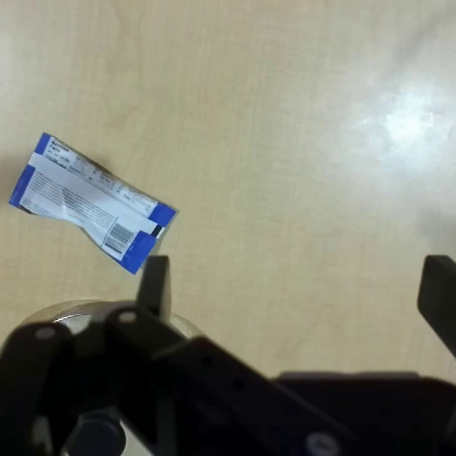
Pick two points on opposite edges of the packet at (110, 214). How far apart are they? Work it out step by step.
True size ≈ 13.8 cm
Edges: (25, 166), (158, 242)
Apparent size = √((158 - 25)² + (242 - 166)²) = 153 px
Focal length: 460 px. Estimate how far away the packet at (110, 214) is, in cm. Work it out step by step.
Distance = focal length × true size / apparent size = 460 × 13.8 / 153 = 41.5 cm
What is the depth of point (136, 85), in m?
0.415
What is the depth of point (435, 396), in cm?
9.2
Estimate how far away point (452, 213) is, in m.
0.448
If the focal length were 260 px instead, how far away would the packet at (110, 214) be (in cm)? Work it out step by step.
Distance = focal length × true size / apparent size = 260 × 13.8 / 153 = 23.5 cm
